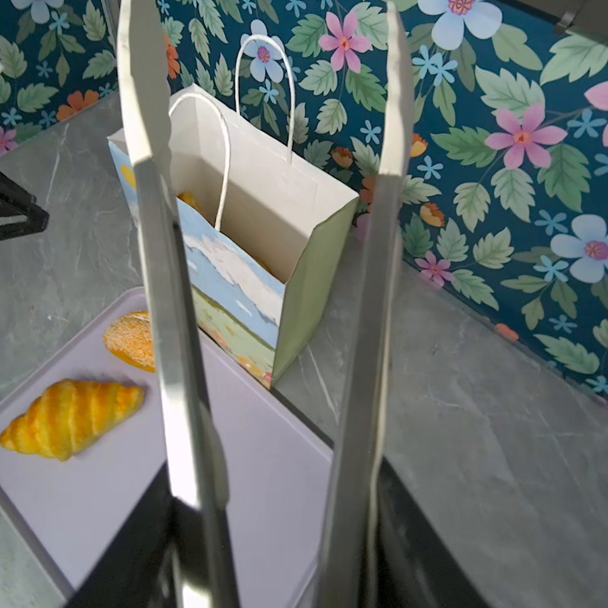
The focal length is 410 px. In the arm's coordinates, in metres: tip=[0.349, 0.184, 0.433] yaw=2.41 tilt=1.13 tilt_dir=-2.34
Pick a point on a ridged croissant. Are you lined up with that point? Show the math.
Ridged croissant: pixel (75, 410)
Going straight down, the gripper lands at: (241, 556)
Offset right in the picture: about -0.188 m
Offset up in the picture: about 0.123 m
Picture right, in the arm's axes = (cos(yaw), sin(yaw)) = (cos(2.41), sin(2.41)) = (-0.744, 0.668)
Picture up, in the arm's axes = (-sin(yaw), cos(yaw)) = (-0.668, -0.744)
Move = offset right * picture right + offset up * picture up = -0.188 * (-0.744, 0.668) + 0.123 * (-0.668, -0.744) = (0.058, -0.217) m
Goal = tip + move = (0.349, 0.184) + (0.058, -0.217) = (0.407, -0.033) m
Length of the move = sqrt(0.058^2 + (-0.217)^2) = 0.225 m
Lined up (within 0.02 m)? 0.225 >= 0.02, so no
